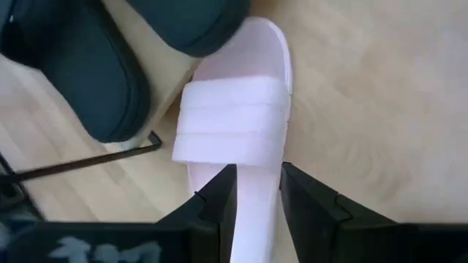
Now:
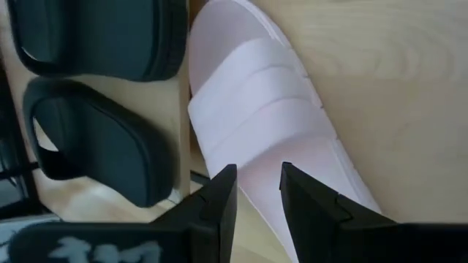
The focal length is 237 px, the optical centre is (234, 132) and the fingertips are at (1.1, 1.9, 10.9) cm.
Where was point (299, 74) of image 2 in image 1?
[285, 118]
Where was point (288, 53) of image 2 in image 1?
[287, 100]
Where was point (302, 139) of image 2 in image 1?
[261, 168]
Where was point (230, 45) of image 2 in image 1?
[250, 68]
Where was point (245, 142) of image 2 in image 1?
[221, 148]
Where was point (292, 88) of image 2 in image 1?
[277, 129]
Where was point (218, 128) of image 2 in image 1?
[206, 124]
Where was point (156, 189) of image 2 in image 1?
[120, 133]
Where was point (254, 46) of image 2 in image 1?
[269, 83]
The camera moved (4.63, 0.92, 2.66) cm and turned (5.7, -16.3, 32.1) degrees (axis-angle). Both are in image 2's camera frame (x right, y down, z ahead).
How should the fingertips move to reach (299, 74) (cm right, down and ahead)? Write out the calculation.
Same point in image 1: (285, 118)
Lens distortion: small
Without the rotation = (285, 118) rotated by (-5.7, 16.3, -32.1) degrees = (347, 93)
Disparity in x = 347 - 299 = 48 px
Pixels from centre = 347 - 234 = 113 px
Depth = (focal length * move right - pixels from centre * move ahead) / disparity = (237 * 4.63 - 113 * 2.66) / 48 = (1097.31 - 300.58) / 48 = 796.73 / 48 = 16.6 cm
Right of the camera = (x - centre x) * depth / focal length = (299 - 234) * 16.6 / 237 = 4.6 cm
Down from the camera = (y - centre y) * depth / focal length = (74 - 132) * 16.6 / 237 = -4.1 cm
From the fingertips = (right, down, depth) - fingertips = (4.6, -4.1, 16.6) - (1.1, 1.9, 10.9) = (3.5, -6.0, 5.7) cm
Would closing now pinch that exact spot? no
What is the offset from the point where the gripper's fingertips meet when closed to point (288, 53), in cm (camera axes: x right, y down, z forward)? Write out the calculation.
Same point in image 1: (287, 100)
Lens distortion: small
Without the rotation = (287, 100) rotated by (-5.7, 16.3, -32.1) degrees = (338, 76)
Disparity in x = 338 - 288 = 50 px
Pixels from centre = 338 - 234 = 104 px
Depth = (focal length * move right - pixels from centre * move ahead) / disparity = (237 * 4.63 - 104 * 2.66) / 50 = (1097.31 - 276.64) / 50 = 820.67 / 50 = 16.4 cm
Right of the camera = (x - centre x) * depth / focal length = (288 - 234) * 16.4 / 237 = 3.7 cm
Down from the camera = (y - centre y) * depth / focal length = (53 - 132) * 16.4 / 237 = -5.5 cm
From the fingertips = (right, down, depth) - fingertips = (3.7, -5.5, 16.4) - (1.1, 1.9, 10.9) = (2.6, -7.4, 5.5) cm
Would closing now pinch that exact spot? no
